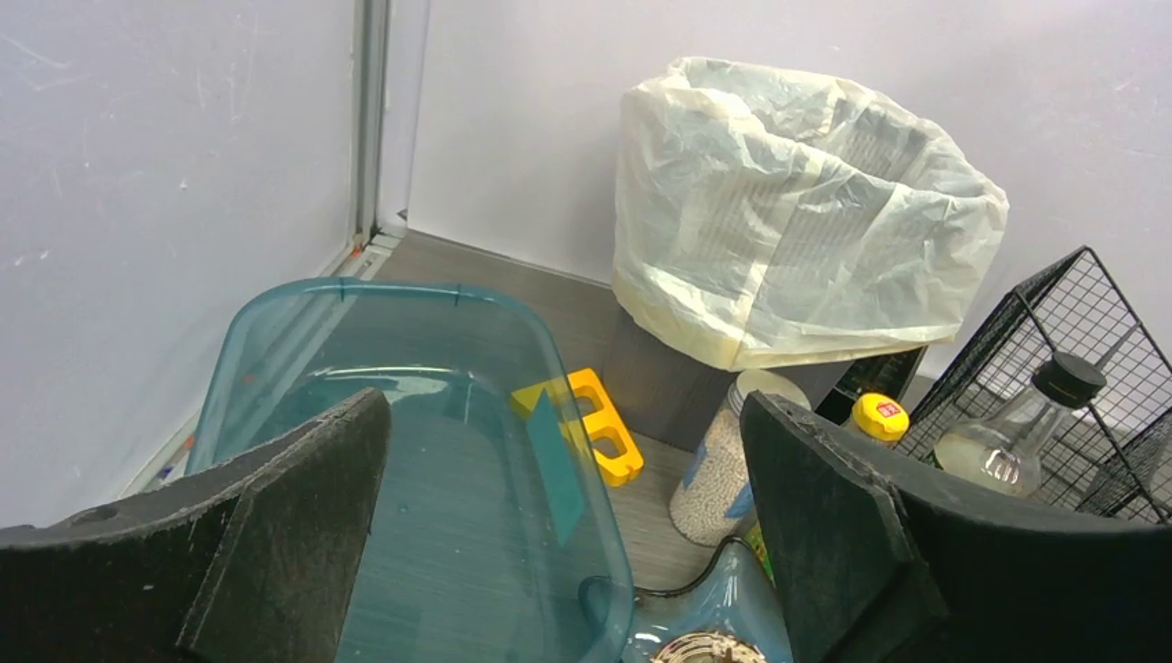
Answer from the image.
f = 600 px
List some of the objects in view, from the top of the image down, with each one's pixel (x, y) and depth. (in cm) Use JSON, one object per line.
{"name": "lined trash bin", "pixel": [767, 217], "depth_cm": 39.9}
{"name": "yellow cap bottle", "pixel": [881, 417], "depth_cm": 37.1}
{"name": "yellow plastic tool", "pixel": [604, 421], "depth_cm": 55.6}
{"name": "clear glass bottle", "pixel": [999, 452], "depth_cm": 39.2}
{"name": "clear jar", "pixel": [713, 495], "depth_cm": 46.1}
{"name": "teal plastic bin", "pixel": [495, 537], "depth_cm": 44.9}

